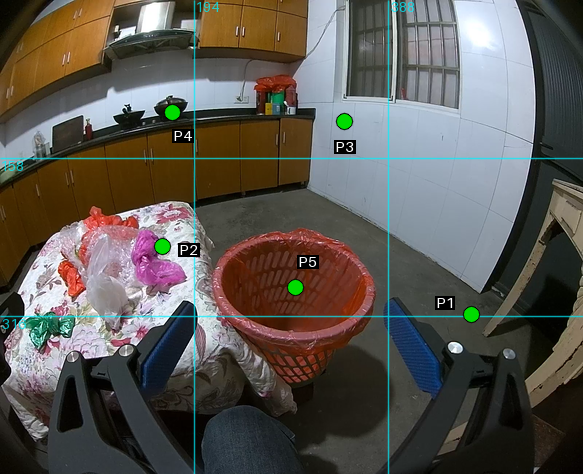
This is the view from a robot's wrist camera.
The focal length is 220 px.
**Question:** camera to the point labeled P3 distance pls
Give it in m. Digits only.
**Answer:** 1.694

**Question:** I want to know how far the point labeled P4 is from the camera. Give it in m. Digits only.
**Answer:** 1.529

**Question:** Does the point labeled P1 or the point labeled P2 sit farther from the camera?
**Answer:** point labeled P1

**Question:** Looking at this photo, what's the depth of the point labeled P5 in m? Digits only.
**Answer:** 0.544

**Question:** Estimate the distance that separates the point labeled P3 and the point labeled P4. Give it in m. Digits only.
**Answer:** 1.489

